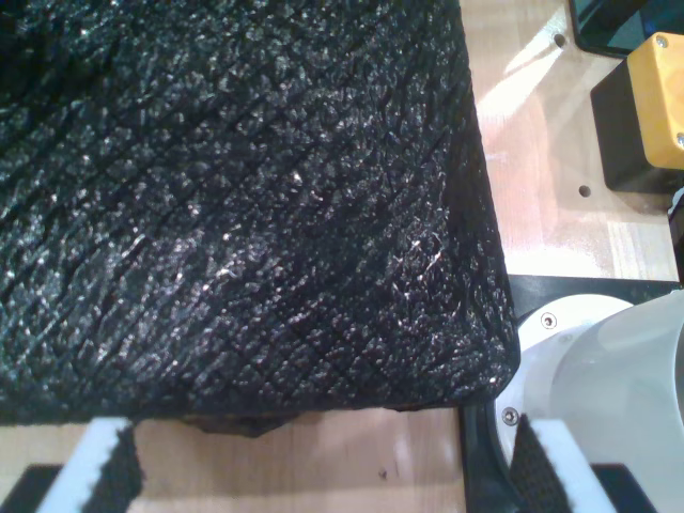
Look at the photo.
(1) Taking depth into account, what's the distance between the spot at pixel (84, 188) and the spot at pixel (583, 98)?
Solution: 30.6cm
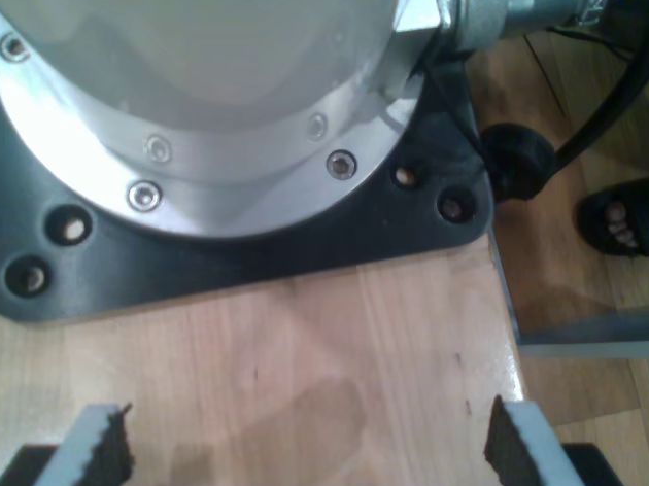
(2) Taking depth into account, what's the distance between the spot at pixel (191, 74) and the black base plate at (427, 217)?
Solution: 11.9cm
